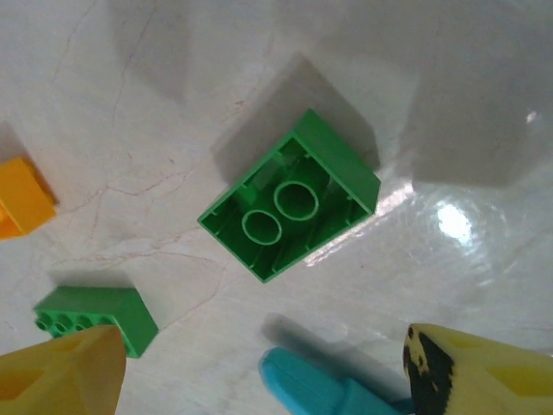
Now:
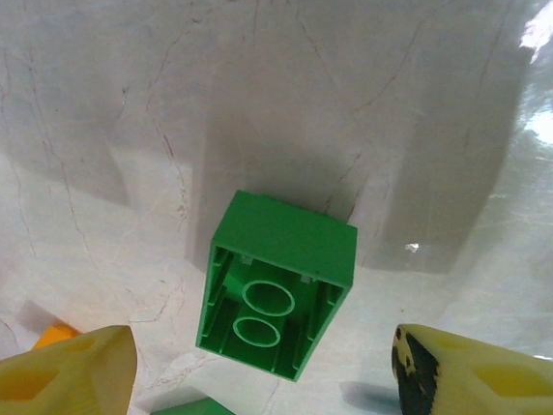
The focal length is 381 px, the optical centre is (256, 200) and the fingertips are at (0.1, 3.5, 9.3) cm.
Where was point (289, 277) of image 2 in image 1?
[322, 190]
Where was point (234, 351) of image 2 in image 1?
[226, 238]
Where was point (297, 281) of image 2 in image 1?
[323, 198]
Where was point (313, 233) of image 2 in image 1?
[355, 167]
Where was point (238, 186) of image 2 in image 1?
[308, 106]
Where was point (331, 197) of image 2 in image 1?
[370, 151]
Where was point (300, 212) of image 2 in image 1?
[347, 148]
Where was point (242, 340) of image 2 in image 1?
[242, 231]
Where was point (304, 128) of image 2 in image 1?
[388, 85]
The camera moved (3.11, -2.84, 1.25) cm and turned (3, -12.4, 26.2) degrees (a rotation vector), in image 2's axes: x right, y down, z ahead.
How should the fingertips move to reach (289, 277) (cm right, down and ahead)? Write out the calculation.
Same point in image 1: (322, 190)
Lens distortion: small
Without the rotation = (322, 190) rotated by (-3, 12.4, -26.2) degrees = (401, 160)
Shift in y = 160 - 277 = -117 px
Pixels from centre = 160 - 200 = -40 px
Depth = (focal length * move down - pixels from centre * move ahead) / shift = (381 * (-2.84) - (-40) * 1.25) / (-117) = (-1082.04 - (-50)) / (-117) = -1032.04 / (-117) = 8.8 cm
Right of the camera = (x - centre x) * depth / focal length = (289 - 256) * 8.8 / 381 = 0.8 cm
Down from the camera = (y - centre y) * depth / focal length = (277 - 200) * 8.8 / 381 = 1.8 cm
Offset = (right, down, depth) - fingertips = (0.8, 1.8, 8.8) - (0.1, 3.5, 9.3) = (0.7, -1.7, -0.5) cm
If I closed now, would that point be between the fingertips? maybe
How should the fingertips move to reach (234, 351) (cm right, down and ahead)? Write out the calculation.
Same point in image 1: (226, 238)
Lens distortion: small
Without the rotation = (226, 238) rotated by (-3, 12.4, -26.2) degrees = (331, 249)
Shift in y = 249 - 351 = -102 px
Pixels from centre = 249 - 200 = 49 px
Depth = (focal length * move down - pixels from centre * move ahead) / shift = (381 * (-2.84) - 49 * 1.25) / (-102) = (-1082.04 - 61.25) / (-102) = -1143.29 / (-102) = 11.2 cm
Right of the camera = (x - centre x) * depth / focal length = (234 - 256) * 11.2 / 381 = -0.6 cm
Down from the camera = (y - centre y) * depth / focal length = (351 - 200) * 11.2 / 381 = 4.4 cm
Offset = (right, down, depth) - fingertips = (-0.6, 4.4, 11.2) - (0.1, 3.5, 9.3) = (-0.7, 0.9, 1.9) cm
If I closed now, would that point be between the fingertips? maybe
